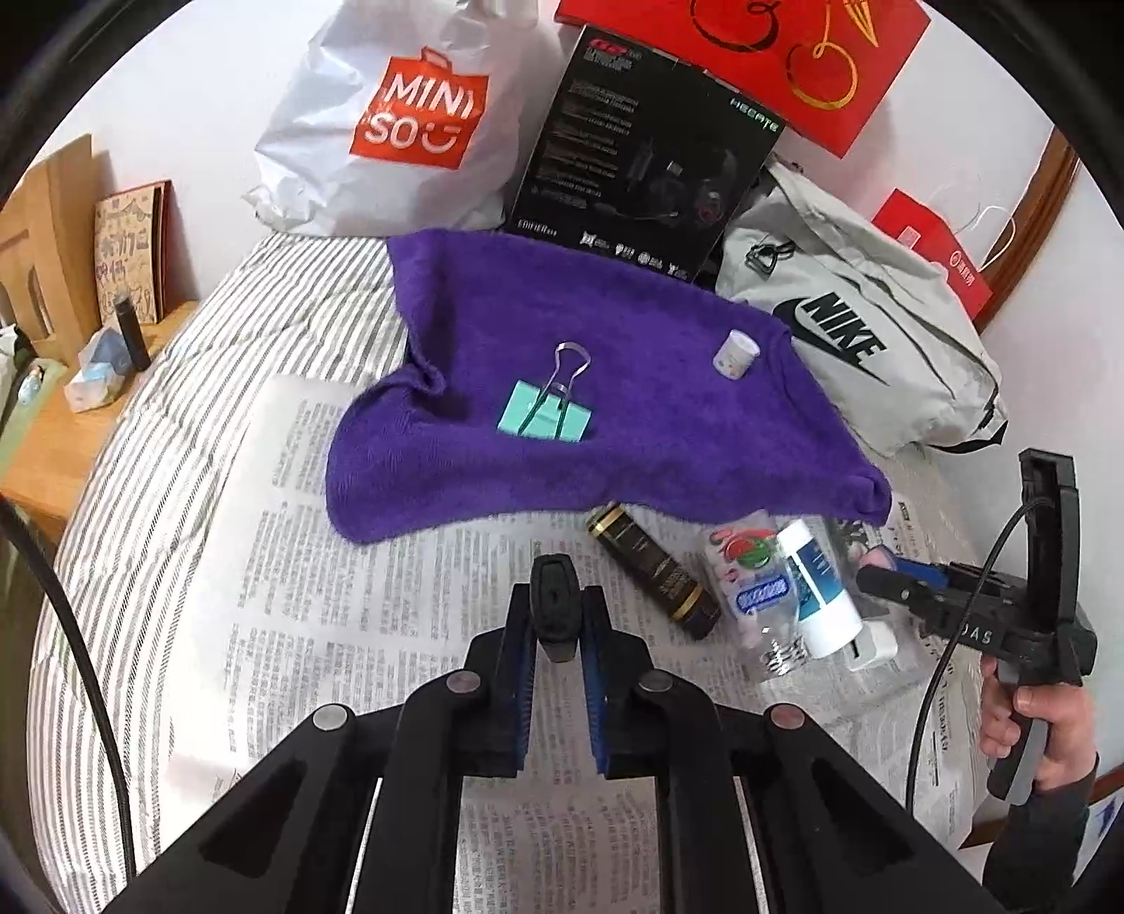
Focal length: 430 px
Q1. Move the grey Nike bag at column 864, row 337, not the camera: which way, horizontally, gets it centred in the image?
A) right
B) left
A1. B

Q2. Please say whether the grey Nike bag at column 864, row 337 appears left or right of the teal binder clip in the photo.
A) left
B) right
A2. B

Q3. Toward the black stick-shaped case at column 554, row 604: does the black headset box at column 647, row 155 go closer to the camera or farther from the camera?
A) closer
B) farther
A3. A

